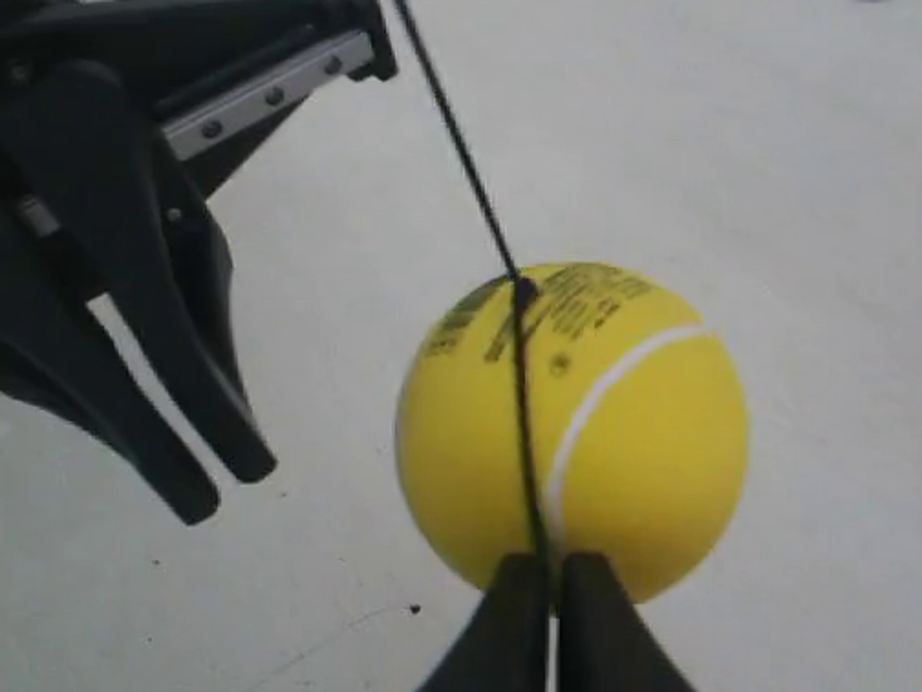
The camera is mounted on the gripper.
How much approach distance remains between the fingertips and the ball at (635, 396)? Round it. About 1 centimetre
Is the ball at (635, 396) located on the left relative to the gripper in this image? No
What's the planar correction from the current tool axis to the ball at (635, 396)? 0.4 inches to the right / 1.1 inches up
